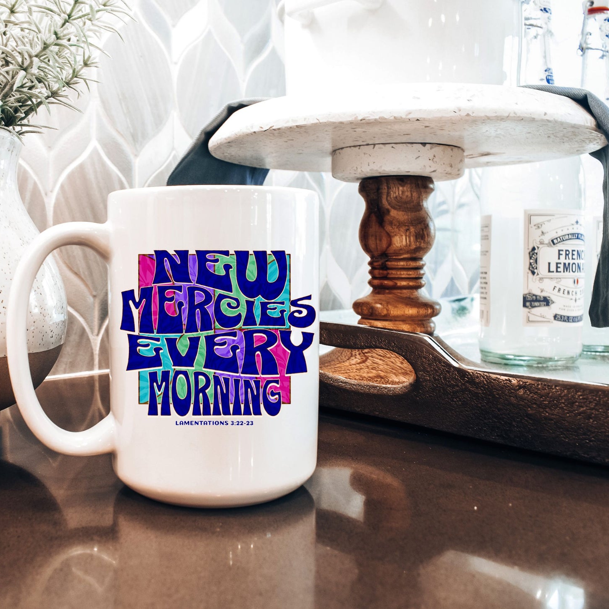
> Okay, the wooden pedestal base @ 397,253 versus the white ceramic mug @ 197,342: which one's closer to the camera?
It looks like the white ceramic mug is nearer.
> What is the Euclidean distance between the surface at 138,140 and the wooden pedestal base @ 397,253?
It's about 211 mm.
> How far back from the lens is the surface at 253,510?
Close to 341 mm.
> what is distance between the mug handle @ 20,345 and the white ceramic mug @ 197,342
The distance is about 75 mm.
> So how far is the gray cloth napkin @ 210,163 from the surface at 253,510?
Just about 273 mm.
> what depth is the gray cloth napkin @ 210,163 at
It's 546 mm away.
> Give the range difference of the surface at 138,140 relative to the surface at 348,393.
Just about 142 mm.
> Need depth of the mug handle @ 20,345 from the camera.
343 mm, roughly.
